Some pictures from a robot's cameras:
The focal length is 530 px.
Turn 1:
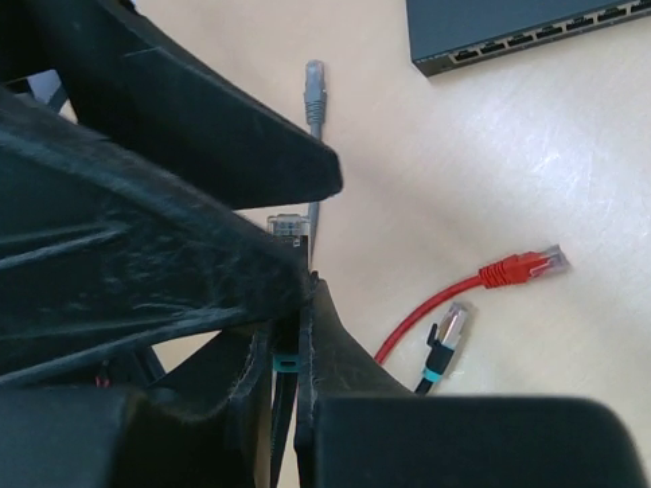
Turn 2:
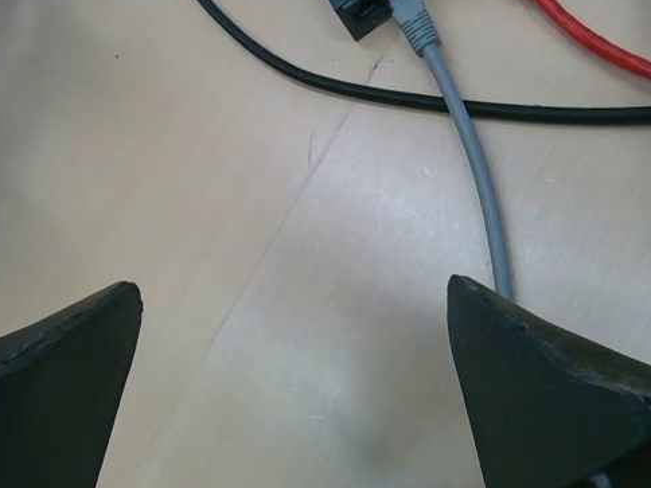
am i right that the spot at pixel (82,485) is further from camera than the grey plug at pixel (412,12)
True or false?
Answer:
False.
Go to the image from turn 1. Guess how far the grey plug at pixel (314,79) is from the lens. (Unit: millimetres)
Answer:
351 mm.
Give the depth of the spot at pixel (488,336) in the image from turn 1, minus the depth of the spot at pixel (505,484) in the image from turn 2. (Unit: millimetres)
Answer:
179 mm.
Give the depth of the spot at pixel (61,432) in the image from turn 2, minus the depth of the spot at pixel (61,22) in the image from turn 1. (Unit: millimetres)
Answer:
-40 mm.
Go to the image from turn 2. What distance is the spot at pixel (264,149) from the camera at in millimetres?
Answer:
255 mm.
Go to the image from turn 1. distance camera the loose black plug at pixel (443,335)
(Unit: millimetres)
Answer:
292 mm.
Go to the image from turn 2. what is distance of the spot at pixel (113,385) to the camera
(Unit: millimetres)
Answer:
129 mm.
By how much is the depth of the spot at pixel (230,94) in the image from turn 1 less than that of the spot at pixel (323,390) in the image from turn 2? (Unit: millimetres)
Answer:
70 mm.
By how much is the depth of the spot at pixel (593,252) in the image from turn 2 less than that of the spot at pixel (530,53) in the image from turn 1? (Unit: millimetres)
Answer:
104 mm.
